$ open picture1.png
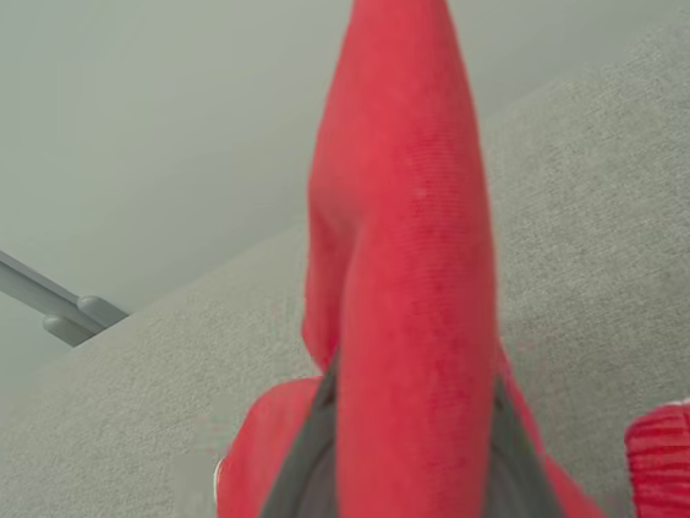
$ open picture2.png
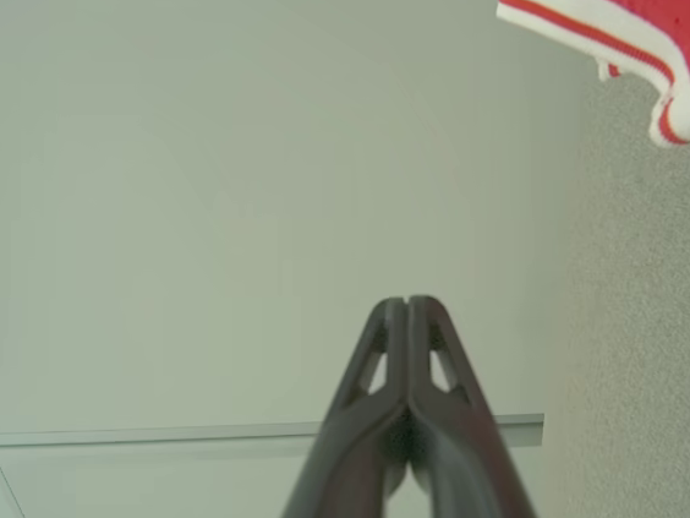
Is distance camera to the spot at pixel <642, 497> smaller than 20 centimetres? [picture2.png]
No
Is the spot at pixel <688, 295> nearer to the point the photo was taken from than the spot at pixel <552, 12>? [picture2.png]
No
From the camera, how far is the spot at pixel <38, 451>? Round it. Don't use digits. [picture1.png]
Thirty-six centimetres
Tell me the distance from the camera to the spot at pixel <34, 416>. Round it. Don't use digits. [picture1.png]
Thirty-nine centimetres
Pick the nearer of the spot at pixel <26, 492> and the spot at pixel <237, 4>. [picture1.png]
The spot at pixel <26, 492>
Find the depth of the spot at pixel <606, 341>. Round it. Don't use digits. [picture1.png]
Nineteen centimetres
